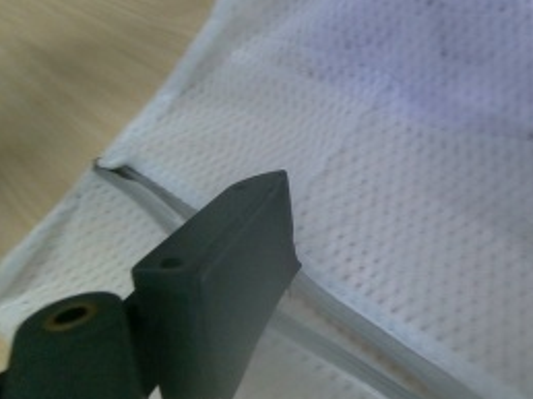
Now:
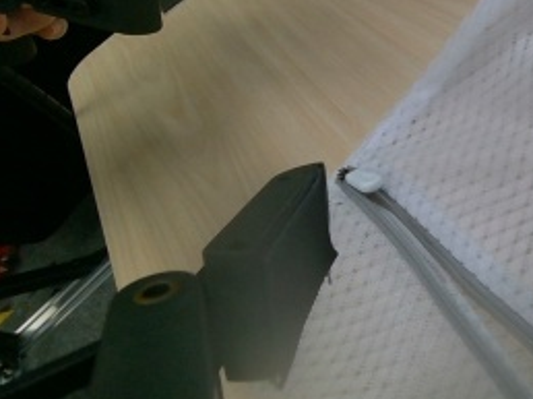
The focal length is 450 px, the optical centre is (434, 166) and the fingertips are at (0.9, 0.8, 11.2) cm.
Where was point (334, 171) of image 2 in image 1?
[89, 161]
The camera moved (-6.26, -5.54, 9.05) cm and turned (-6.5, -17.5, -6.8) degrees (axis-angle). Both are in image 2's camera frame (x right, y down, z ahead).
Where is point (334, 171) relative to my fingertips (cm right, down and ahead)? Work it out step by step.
Match in image 1: (89, 161)
Lens distortion: small
Corrected for the turn = (89, 161) rotated by (6.5, 17.5, 6.8) degrees = (273, 87)
Parallax in y = 87 - 171 = -84 px
Pixels from centre = 87 - 166 = -79 px
Depth = (focal length * move down - pixels from centre * move ahead) / parallax = (450 * (-5.54) - (-79) * 9.05) / (-84) = (-2493 - (-714.95)) / (-84) = -1778.05 / (-84) = 21.2 cm
Right of the camera = (x - centre x) * depth / focal length = (334 - 434) * 21.2 / 450 = -4.7 cm
Down from the camera = (y - centre y) * depth / focal length = (171 - 166) * 21.2 / 450 = 0.2 cm
Offset = (right, down, depth) - fingertips = (-4.7, 0.2, 21.2) - (0.9, 0.8, 11.2) = (-5.6, -0.6, 10.0) cm
Between the fingers? no
